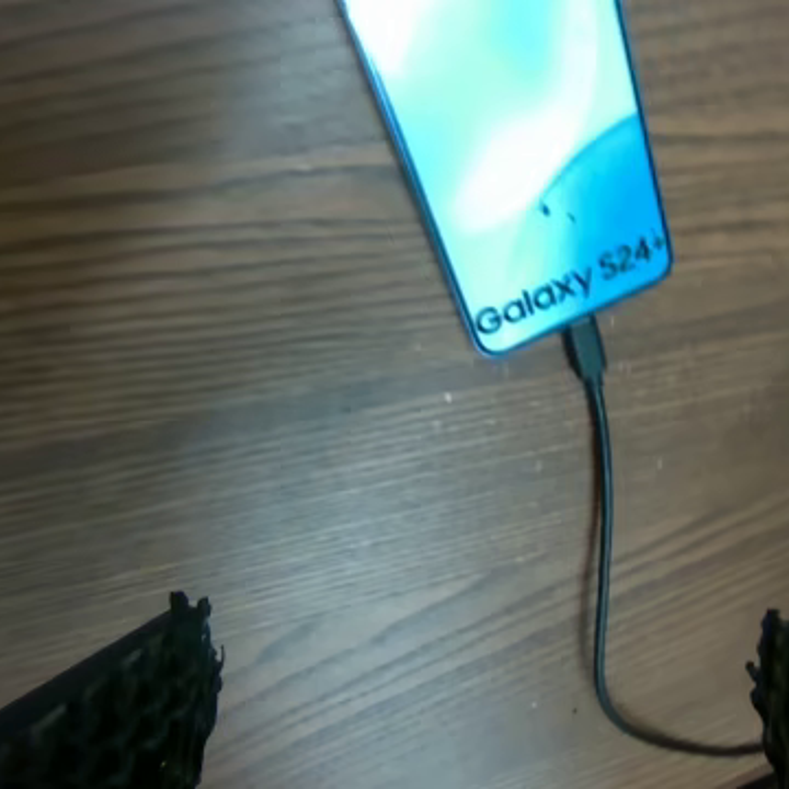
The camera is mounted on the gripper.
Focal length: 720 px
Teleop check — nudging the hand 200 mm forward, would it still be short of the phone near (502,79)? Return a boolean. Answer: false
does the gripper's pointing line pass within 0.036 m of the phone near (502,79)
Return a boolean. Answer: false
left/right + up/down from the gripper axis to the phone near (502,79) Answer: right 3 mm / up 64 mm
